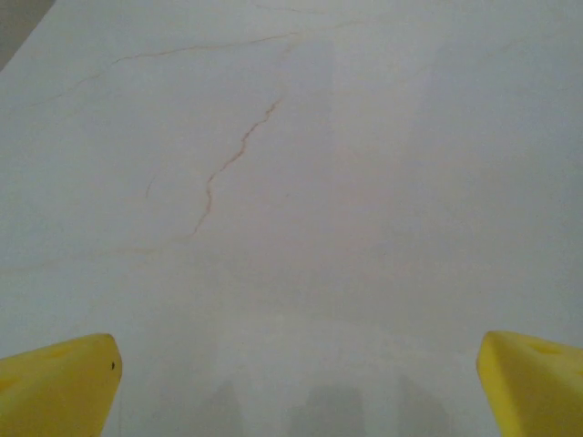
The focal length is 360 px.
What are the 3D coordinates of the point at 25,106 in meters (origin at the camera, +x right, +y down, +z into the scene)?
(-0.179, -0.075, 0.238)

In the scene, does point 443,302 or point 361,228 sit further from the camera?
point 361,228

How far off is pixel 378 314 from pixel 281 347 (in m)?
0.04

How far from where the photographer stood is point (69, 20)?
0.28 meters

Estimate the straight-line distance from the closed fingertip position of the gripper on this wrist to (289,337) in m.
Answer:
0.06

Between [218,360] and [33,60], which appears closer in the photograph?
[218,360]

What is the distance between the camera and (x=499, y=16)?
24.4cm

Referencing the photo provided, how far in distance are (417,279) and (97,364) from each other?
127 mm

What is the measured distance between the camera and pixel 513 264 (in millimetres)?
159

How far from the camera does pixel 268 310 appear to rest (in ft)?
0.52

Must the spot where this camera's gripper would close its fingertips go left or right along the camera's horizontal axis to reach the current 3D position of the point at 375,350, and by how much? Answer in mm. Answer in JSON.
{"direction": "right", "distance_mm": 33}

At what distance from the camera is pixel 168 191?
0.637ft

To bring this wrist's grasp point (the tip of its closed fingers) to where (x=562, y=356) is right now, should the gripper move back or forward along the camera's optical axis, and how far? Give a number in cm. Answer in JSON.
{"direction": "back", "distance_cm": 1.9}

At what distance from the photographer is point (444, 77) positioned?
0.720 feet

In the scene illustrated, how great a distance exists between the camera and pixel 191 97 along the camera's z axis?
229mm

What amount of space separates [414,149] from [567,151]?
7.8cm

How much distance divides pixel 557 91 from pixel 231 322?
8.76 inches

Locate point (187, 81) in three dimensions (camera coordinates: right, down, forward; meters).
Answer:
(-0.070, -0.091, 0.237)

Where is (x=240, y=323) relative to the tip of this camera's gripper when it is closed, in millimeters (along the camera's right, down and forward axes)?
(-24, 11, 62)

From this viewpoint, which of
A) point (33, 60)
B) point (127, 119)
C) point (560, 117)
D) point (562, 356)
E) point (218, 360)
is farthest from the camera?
point (33, 60)

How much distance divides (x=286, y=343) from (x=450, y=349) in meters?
0.07

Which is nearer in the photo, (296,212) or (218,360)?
(218,360)

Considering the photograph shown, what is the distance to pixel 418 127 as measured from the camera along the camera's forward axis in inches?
7.94

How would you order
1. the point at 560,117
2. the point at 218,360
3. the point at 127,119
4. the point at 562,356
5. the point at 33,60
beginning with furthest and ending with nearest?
the point at 33,60
the point at 127,119
the point at 560,117
the point at 218,360
the point at 562,356

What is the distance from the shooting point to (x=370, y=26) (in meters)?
0.25

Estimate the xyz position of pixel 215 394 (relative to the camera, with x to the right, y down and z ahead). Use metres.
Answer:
(-0.031, 0.071, 0.143)

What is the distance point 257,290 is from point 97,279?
0.08 metres
